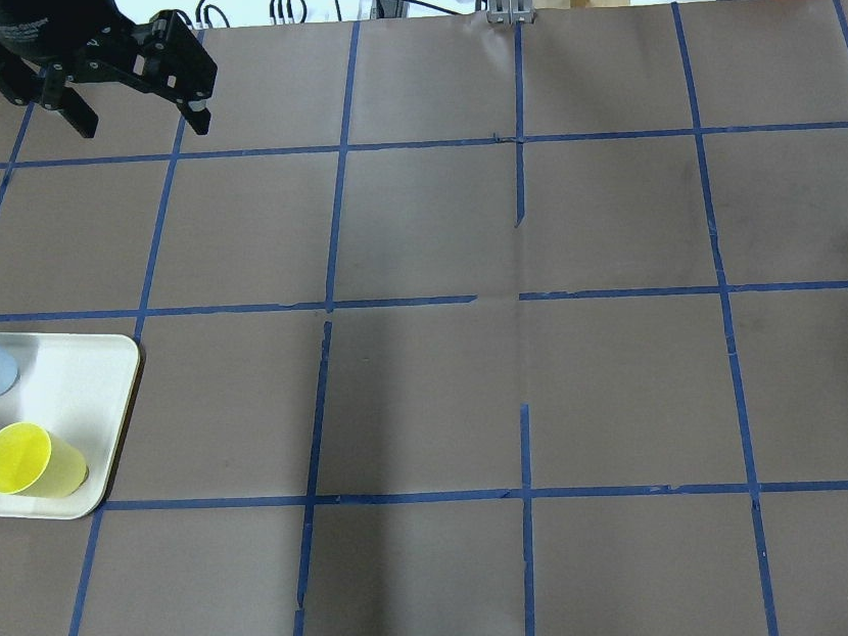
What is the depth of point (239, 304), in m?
0.903
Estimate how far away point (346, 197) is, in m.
0.959
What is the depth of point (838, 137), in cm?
95.1
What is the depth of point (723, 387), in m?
0.825
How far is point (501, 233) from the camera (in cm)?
92.0
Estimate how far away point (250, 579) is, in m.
0.765
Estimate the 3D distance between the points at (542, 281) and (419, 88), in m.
0.360
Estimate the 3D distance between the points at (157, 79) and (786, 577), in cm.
72.9
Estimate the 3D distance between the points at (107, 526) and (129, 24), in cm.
57.4
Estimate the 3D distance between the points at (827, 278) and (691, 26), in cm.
43.1
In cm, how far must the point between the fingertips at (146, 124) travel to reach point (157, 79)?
7.6
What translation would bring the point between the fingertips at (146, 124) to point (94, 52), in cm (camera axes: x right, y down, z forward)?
1.1, -2.4, -9.1
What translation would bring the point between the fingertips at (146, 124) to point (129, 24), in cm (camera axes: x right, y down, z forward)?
3.5, -4.3, -9.1
